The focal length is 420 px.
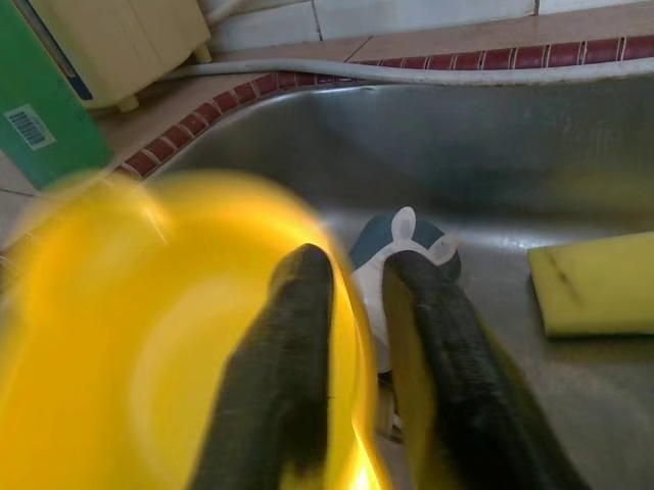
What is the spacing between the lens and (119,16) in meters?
0.333

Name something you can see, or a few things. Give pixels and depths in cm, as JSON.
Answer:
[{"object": "blue-grey cup", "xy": [404, 240], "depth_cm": 28.2}, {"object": "yellow sponge", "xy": [598, 281], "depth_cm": 27.5}]

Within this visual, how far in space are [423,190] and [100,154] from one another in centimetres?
25.4

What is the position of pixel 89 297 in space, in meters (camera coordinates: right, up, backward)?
(-0.089, -0.022, -0.153)

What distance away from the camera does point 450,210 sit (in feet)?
1.155

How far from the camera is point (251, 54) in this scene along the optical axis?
1.407ft

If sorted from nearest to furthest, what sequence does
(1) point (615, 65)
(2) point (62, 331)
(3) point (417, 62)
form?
(2) point (62, 331) → (1) point (615, 65) → (3) point (417, 62)

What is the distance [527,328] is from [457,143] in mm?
145

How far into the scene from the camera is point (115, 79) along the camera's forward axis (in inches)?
13.23

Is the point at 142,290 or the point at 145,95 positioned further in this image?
the point at 145,95

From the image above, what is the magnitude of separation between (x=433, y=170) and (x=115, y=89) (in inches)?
10.63

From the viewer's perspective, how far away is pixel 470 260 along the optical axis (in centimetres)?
34.2

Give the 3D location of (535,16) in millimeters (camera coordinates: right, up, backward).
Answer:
(155, 166, -306)

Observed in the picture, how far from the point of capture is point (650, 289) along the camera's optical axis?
10.21 inches

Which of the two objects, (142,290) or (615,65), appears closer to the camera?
(142,290)

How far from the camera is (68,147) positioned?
0.916ft

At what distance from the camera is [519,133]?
0.283 m

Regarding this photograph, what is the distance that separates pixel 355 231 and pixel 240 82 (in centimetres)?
17.1
